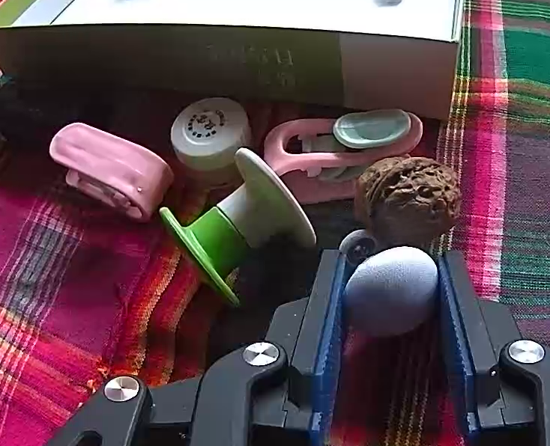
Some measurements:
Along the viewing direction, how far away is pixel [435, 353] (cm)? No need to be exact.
11 cm

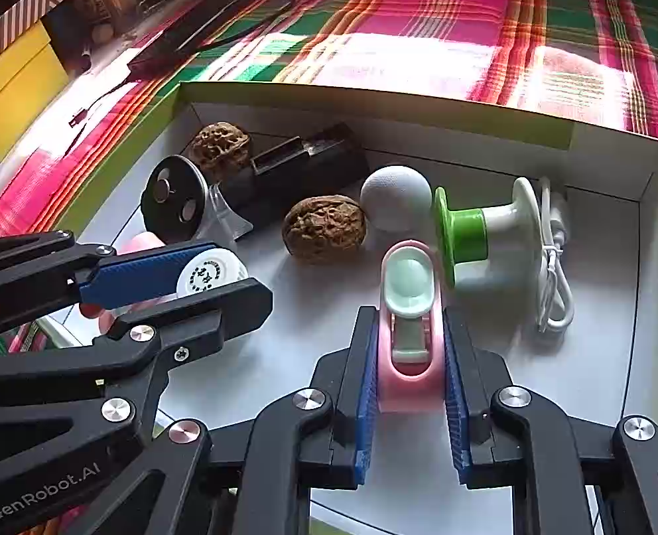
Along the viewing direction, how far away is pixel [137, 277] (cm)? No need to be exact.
14 cm

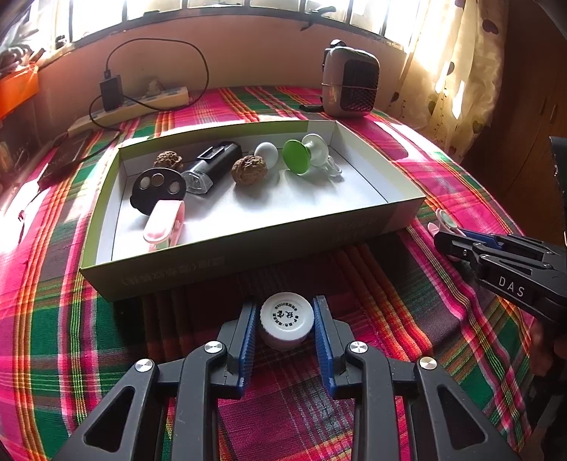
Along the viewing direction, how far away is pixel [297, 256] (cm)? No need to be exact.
15 cm

